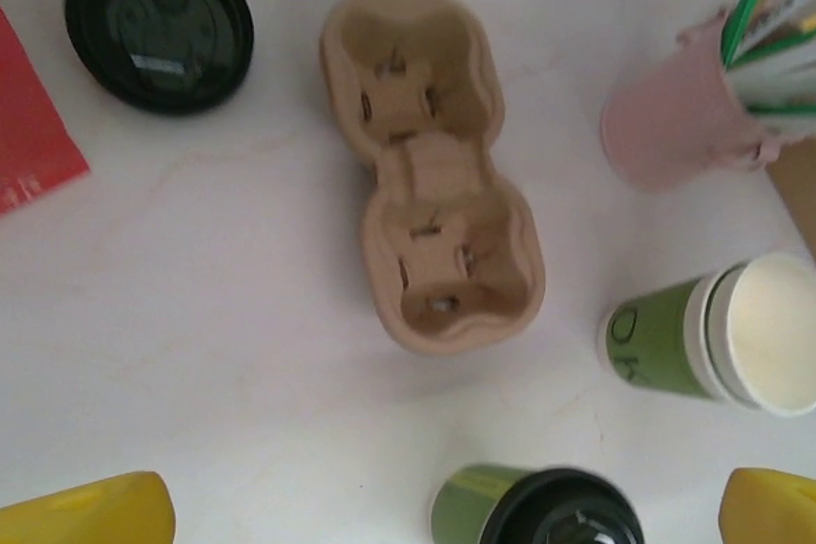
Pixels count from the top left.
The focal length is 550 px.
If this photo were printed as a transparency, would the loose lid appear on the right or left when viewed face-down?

right

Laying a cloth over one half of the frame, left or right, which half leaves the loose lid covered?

left

